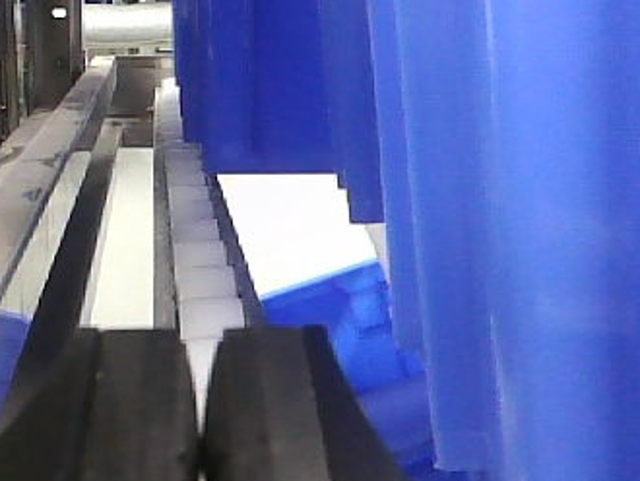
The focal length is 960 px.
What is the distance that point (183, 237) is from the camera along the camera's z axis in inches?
15.40

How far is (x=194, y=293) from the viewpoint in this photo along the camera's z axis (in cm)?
32.3

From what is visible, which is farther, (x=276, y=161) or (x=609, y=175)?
(x=276, y=161)

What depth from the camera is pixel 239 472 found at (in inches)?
3.43

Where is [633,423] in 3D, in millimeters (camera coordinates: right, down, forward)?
(56, 33, 193)

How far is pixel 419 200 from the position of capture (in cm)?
20.1

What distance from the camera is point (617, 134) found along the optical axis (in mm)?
175

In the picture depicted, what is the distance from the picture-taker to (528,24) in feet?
0.551

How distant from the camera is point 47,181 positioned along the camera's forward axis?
0.419 metres

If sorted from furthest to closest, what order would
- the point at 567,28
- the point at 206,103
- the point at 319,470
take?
1. the point at 206,103
2. the point at 567,28
3. the point at 319,470

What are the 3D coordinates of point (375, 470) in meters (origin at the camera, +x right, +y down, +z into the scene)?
(0.005, 0.020, 0.090)

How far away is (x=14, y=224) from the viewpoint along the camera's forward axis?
1.066 ft

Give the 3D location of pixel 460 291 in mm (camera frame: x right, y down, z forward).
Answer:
(27, 10, 199)

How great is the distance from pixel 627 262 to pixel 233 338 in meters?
0.098

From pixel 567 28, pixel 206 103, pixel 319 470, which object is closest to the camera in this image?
pixel 319 470

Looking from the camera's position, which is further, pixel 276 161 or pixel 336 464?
pixel 276 161

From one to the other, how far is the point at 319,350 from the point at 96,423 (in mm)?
29

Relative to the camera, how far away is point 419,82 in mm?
192

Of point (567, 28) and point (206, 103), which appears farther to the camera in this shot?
point (206, 103)

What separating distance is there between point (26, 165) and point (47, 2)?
1.537 feet

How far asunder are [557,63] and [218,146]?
38.2 cm
